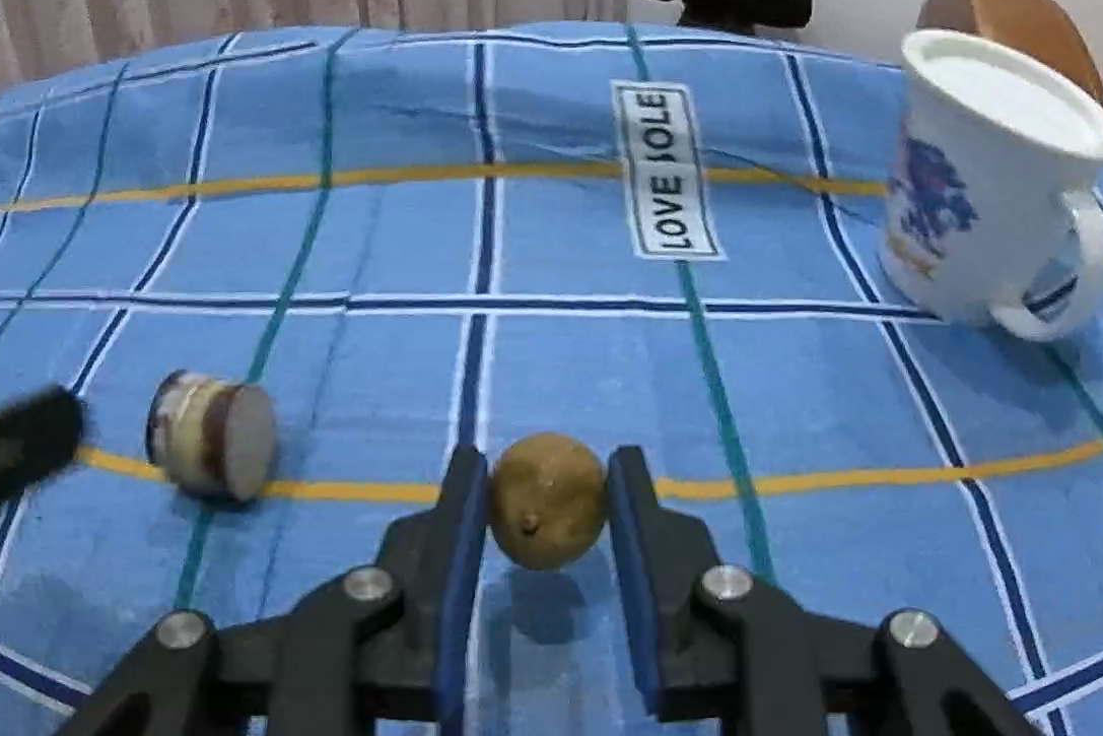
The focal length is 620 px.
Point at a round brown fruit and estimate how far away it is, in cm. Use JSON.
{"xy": [546, 502], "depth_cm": 11.6}
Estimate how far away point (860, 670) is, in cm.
6.2
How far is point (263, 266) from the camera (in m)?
0.239
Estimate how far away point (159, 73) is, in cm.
29.6
